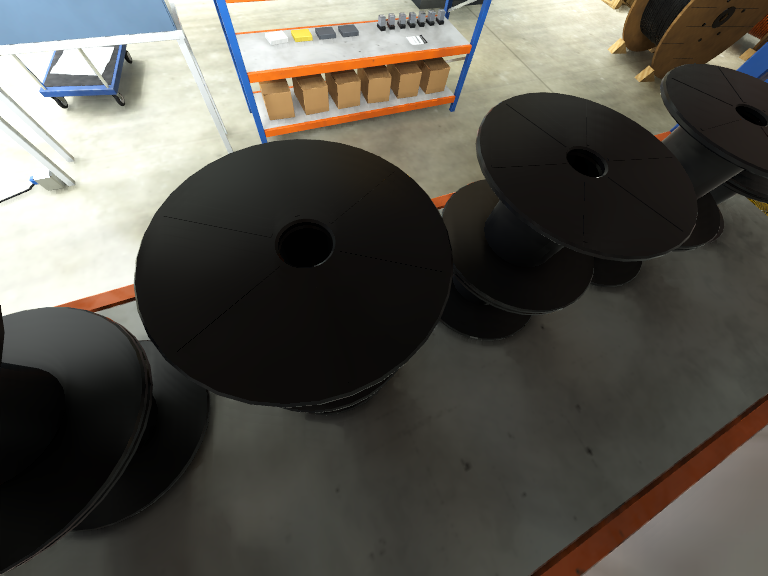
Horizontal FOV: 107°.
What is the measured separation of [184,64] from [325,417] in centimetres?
370.2

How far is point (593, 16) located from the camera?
407.7 cm

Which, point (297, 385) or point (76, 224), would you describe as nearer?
point (297, 385)

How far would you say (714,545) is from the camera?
1.445 ft

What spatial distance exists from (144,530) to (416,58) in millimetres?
2816

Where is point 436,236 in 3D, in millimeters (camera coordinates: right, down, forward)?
(33, -33, 180)

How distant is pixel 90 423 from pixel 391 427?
0.859 feet

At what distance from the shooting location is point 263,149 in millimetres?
195

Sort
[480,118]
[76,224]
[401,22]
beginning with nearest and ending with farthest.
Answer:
[76,224]
[401,22]
[480,118]

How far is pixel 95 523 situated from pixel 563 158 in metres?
0.524

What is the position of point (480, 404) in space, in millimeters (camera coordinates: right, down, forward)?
(120, 144, 352)

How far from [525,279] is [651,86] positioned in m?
4.995

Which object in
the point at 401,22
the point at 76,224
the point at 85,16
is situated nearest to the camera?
the point at 85,16

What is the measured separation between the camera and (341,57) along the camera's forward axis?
6.636 feet

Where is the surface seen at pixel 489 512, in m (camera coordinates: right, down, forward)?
(0.114, 0.242, 0.306)

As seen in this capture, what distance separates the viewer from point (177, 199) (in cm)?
17.1

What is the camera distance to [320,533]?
283 millimetres

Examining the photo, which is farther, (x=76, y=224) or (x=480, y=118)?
(x=480, y=118)

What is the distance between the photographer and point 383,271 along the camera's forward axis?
16.5cm

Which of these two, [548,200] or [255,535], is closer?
[548,200]

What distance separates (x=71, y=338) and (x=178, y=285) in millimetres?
169

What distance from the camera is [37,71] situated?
2413 mm

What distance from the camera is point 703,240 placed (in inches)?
13.78
